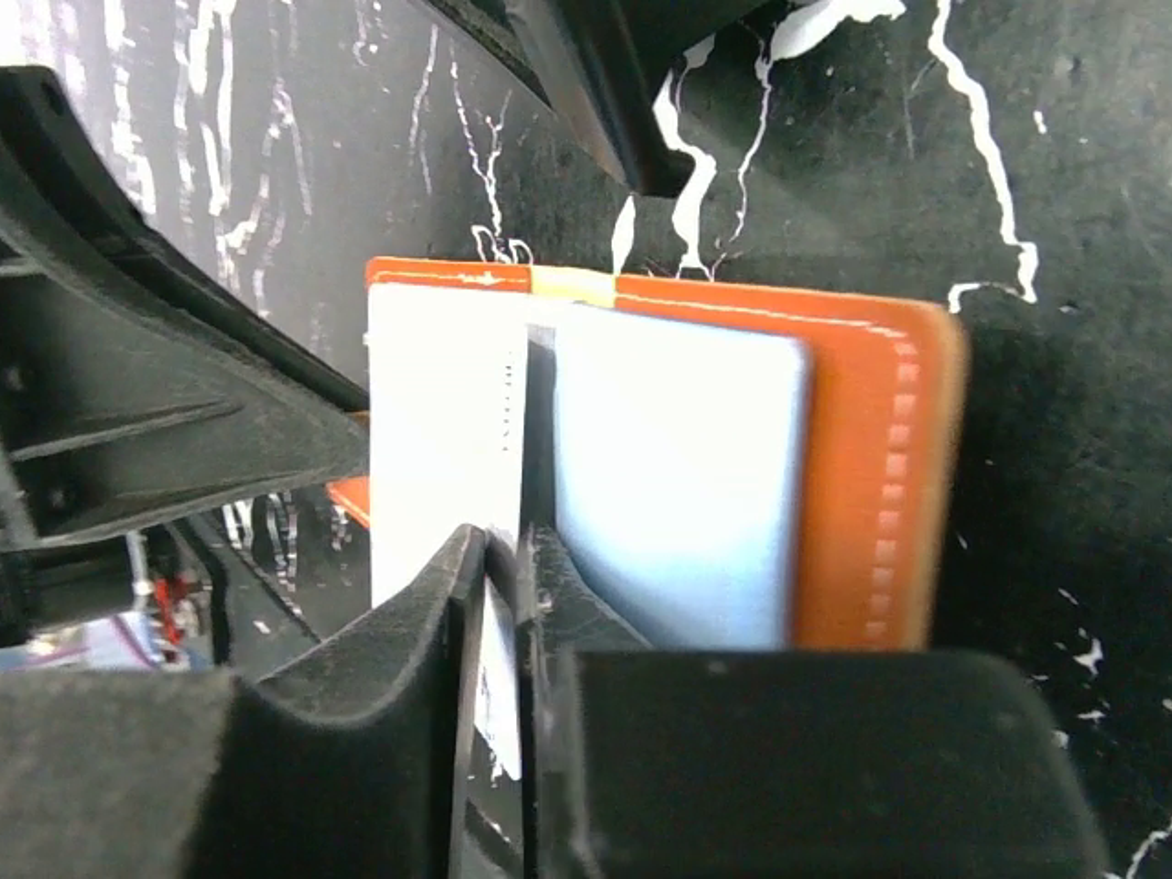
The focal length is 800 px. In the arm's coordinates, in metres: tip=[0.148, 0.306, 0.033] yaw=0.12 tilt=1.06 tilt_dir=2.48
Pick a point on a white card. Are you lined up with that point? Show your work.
White card: at (442, 422)
Spot straight below the gripper: (498, 541)
Offset right in the image ≈ -0.018 m
Offset up in the image ≈ 0.019 m
Image right, in the arm's axes = (cos(yaw), sin(yaw)) = (cos(0.12), sin(0.12)) = (0.993, 0.120)
Image up, in the arm's axes = (-sin(yaw), cos(yaw)) = (-0.120, 0.993)
Move = offset right · image right + offset up · image up = -0.018 · (0.993, 0.120) + 0.019 · (-0.120, 0.993) = (-0.020, 0.017) m
New position = tip + move = (0.148, 0.306) + (-0.020, 0.017) = (0.128, 0.323) m
Length of the move = √((-0.020)² + 0.017²) = 0.026 m
Lined up (within 0.02 m)? 0.026 ≥ 0.02, so no
